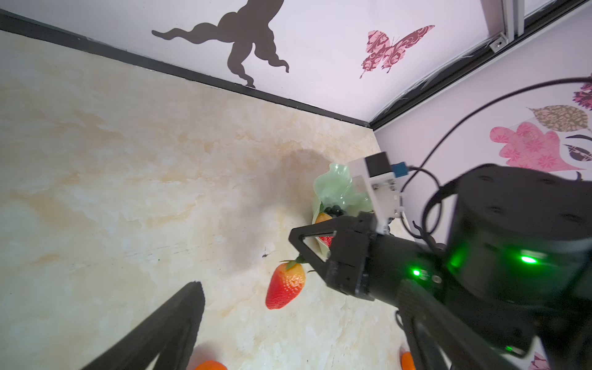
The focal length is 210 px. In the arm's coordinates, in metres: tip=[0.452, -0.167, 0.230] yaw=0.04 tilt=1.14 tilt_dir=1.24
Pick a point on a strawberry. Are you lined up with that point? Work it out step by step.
Strawberry: at (288, 278)
Going straight down, the gripper lands at: (181, 305)
Error right in the image ≈ 0.081 m
Error up in the image ≈ 0.023 m
Image right, in the arm's axes = (cos(yaw), sin(yaw)) = (cos(0.04), sin(0.04)) = (0.999, 0.040)
Image up, in the arm's axes = (-sin(yaw), cos(yaw)) = (-0.040, 0.999)
Move = error right × image right + error up × image up = 0.081 × (0.999, 0.040) + 0.023 × (-0.040, 0.999) = (0.080, 0.026) m
Target = tip + move = (0.452, -0.167) + (0.080, 0.026) = (0.532, -0.141) m
Length of the move = √(0.080² + 0.026²) = 0.084 m
Lined up (within 0.02 m)? 0.084 ≥ 0.02, so no
